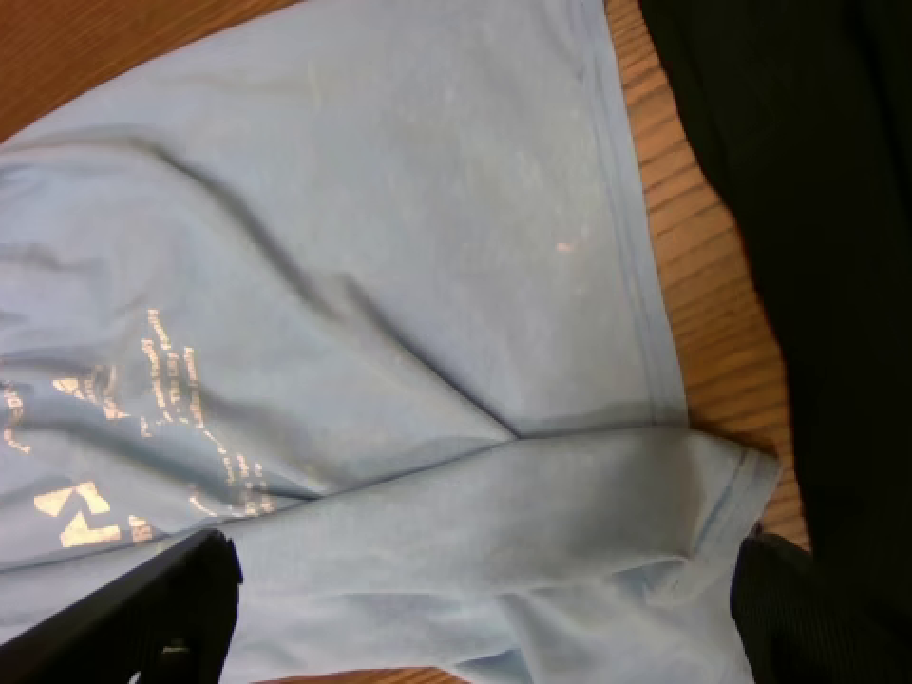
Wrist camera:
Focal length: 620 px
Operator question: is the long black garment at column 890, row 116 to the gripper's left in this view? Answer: no
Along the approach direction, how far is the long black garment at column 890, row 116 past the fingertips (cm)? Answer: 15.6 centimetres
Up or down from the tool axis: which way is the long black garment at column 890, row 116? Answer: up
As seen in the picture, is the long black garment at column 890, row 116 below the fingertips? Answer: no
